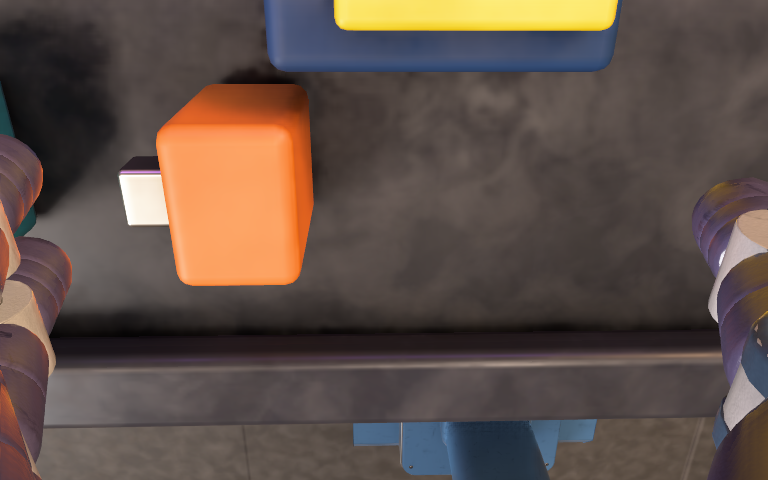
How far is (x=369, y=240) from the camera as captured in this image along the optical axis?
0.40 metres

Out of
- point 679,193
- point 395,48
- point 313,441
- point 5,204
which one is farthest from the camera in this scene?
point 313,441

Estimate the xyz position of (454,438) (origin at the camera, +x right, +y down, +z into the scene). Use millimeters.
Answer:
(127, 357, 1100)

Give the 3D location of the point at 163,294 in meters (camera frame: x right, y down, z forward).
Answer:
(-0.147, 0.036, 0.408)

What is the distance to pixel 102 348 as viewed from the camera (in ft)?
1.32

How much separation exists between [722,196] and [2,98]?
36.2 cm

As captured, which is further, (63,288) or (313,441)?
(313,441)

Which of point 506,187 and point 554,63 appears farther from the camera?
point 506,187

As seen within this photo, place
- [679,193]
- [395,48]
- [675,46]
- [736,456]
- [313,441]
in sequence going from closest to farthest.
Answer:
1. [736,456]
2. [395,48]
3. [675,46]
4. [679,193]
5. [313,441]

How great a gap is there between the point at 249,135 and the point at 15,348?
6.84 inches

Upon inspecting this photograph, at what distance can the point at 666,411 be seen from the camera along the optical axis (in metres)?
0.42

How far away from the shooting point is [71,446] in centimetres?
159.0

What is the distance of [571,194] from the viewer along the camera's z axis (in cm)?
38.5

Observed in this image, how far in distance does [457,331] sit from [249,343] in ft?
0.47

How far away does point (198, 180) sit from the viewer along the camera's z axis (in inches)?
10.57

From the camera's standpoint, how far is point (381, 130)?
1.192 ft

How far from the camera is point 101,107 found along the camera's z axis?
0.35 meters

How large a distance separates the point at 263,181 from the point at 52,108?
16.8 centimetres

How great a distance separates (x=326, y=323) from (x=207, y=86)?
176 mm

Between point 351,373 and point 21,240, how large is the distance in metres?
0.29

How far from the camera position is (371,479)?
167.4cm

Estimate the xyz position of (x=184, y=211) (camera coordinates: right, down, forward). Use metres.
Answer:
(-0.090, -0.013, 0.275)

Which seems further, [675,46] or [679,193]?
[679,193]
